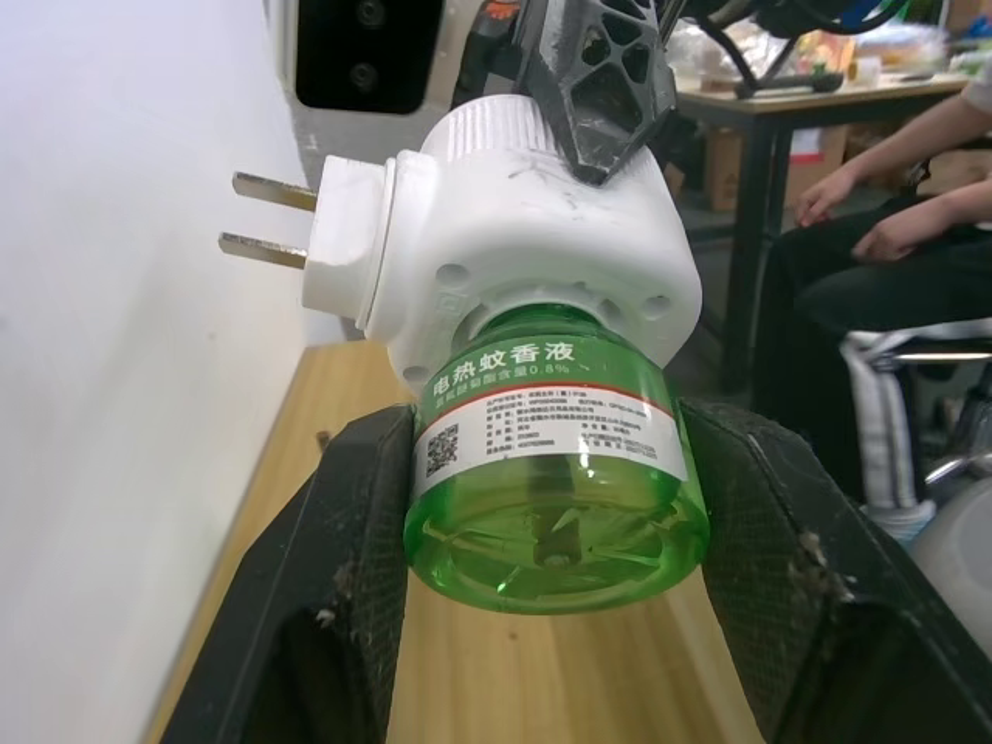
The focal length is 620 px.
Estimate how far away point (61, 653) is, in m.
0.219
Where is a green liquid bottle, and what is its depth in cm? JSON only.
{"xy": [560, 499], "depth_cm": 6.9}
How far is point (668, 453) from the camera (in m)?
0.075
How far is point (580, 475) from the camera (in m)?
0.069
